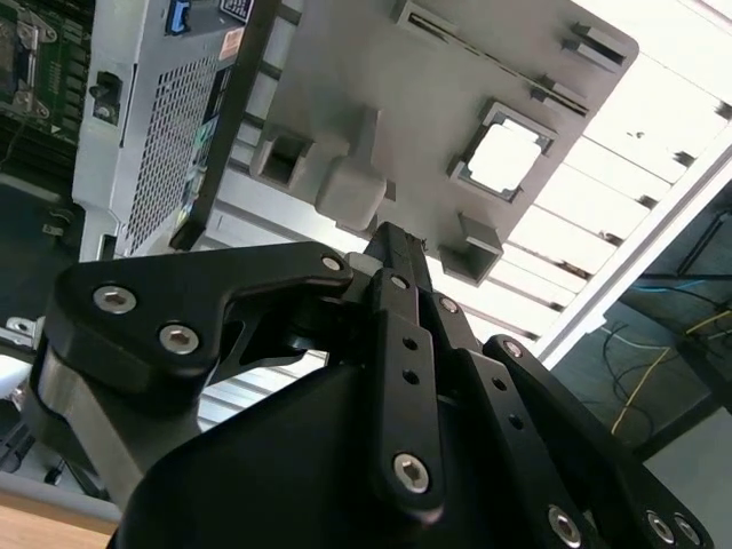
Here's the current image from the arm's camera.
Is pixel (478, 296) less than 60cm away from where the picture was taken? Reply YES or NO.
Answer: YES
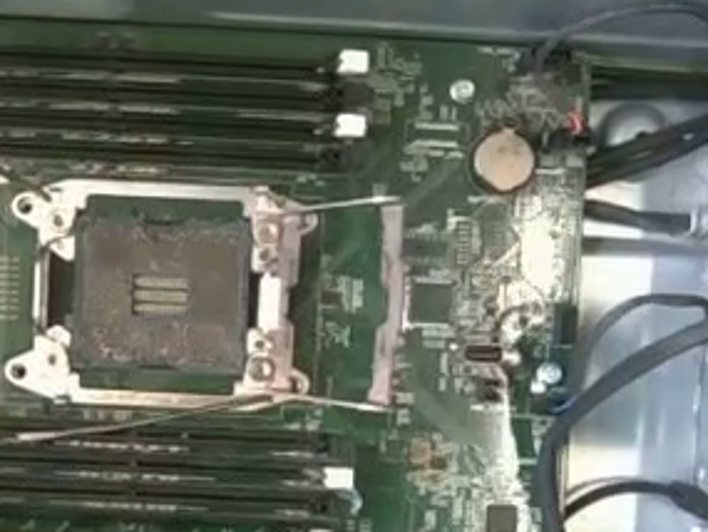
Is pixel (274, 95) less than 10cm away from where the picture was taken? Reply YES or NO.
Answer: NO
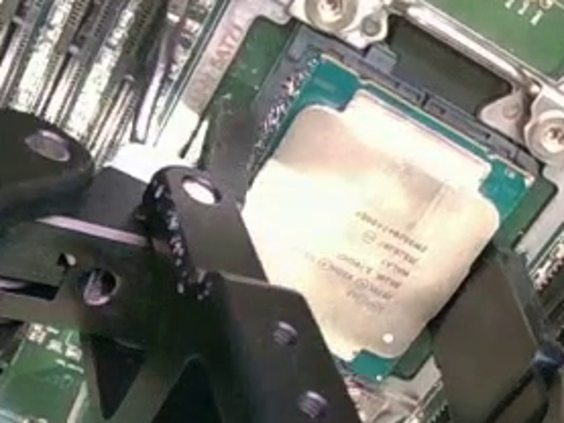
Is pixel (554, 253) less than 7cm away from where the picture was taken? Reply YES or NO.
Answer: NO
